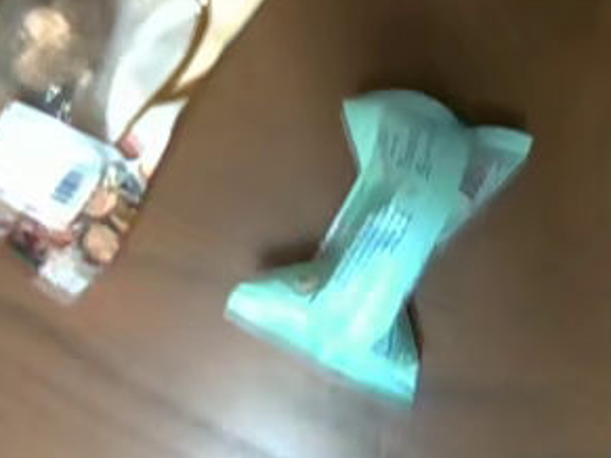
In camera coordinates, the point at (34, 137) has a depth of 29.2 cm.
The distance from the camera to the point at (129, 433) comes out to 32.5 cm.
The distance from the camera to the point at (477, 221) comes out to 30.8 cm.
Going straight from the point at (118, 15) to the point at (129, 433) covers 19.3 cm.
